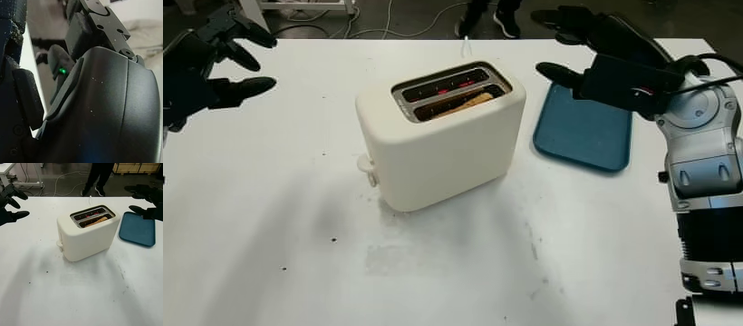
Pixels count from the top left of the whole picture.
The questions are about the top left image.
### Estimate depth: the spot at pixel [151, 5]. A rough figure will do.
Roughly 302 centimetres.

### How far is the spot at pixel [65, 153] from where the picture was taken? A rough figure will do.
Roughly 6 centimetres.

### Let me know the depth of the spot at pixel [0, 29]. A rough figure will do.
Roughly 7 centimetres.

### What depth would a depth sensor at the camera report for the spot at pixel [8, 31]? A rough figure will do.
Roughly 7 centimetres.

